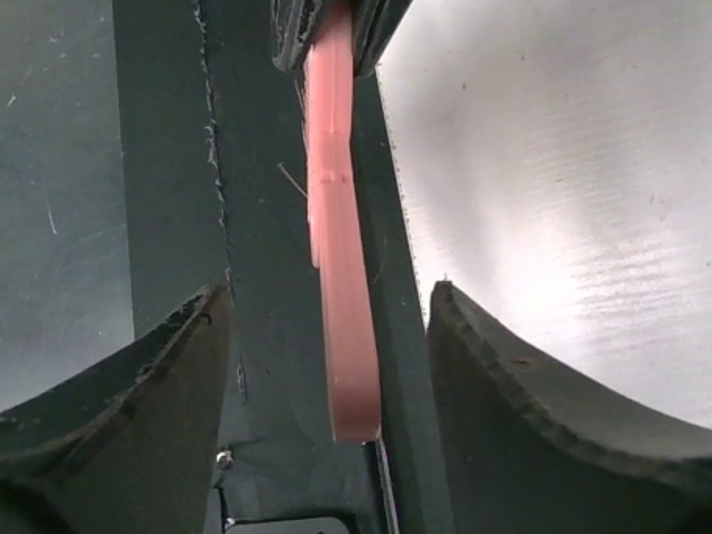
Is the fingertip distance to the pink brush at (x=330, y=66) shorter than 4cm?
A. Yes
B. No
B.

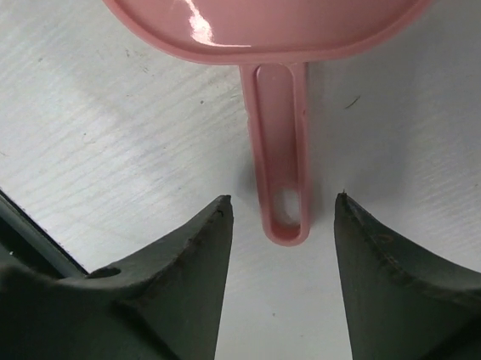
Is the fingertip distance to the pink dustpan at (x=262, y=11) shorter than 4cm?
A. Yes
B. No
B.

